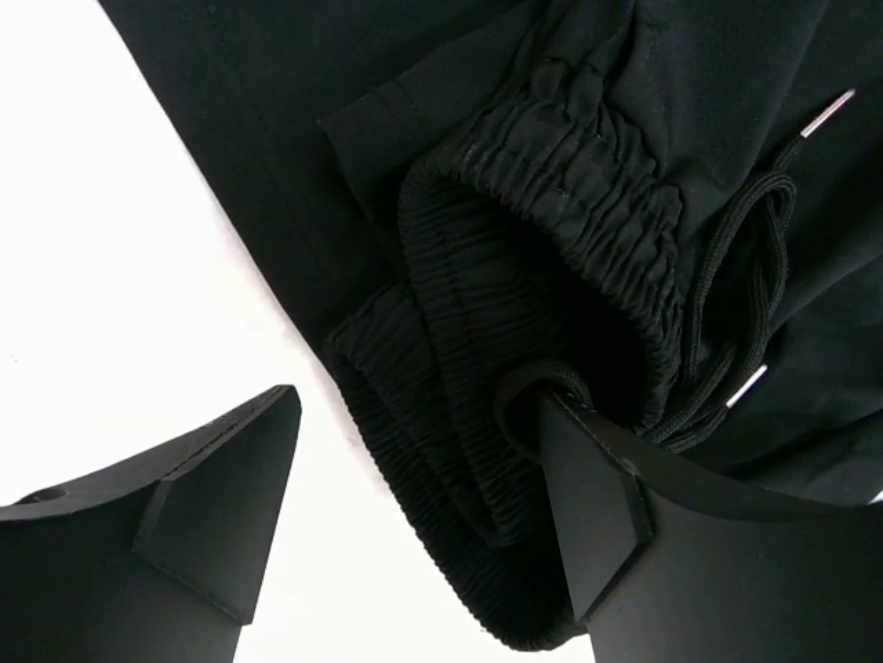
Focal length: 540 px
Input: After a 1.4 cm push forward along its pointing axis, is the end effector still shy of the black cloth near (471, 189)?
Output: yes
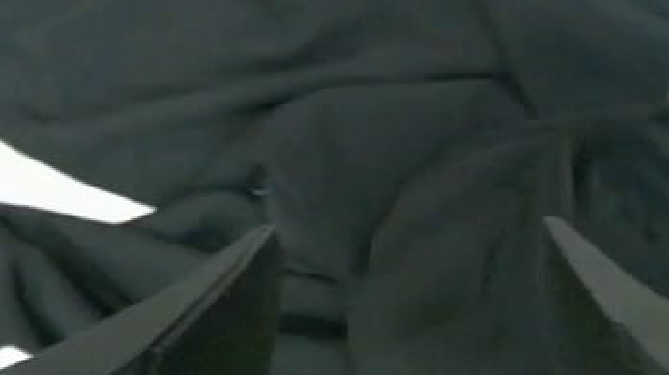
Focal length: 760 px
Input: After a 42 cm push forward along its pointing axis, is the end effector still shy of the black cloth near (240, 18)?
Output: no
